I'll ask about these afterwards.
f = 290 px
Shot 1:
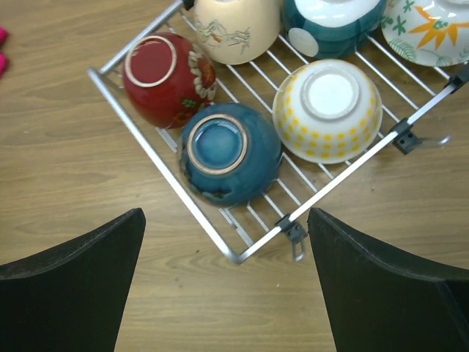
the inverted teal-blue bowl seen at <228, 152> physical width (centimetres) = 10.7
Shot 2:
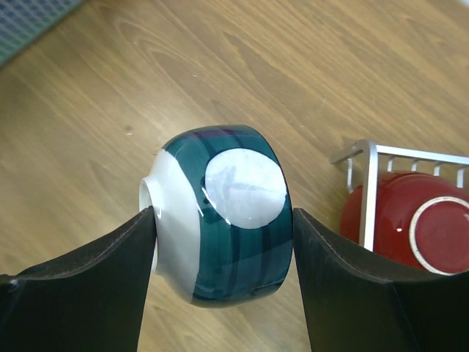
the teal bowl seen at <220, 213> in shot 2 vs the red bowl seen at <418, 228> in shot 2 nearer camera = teal bowl
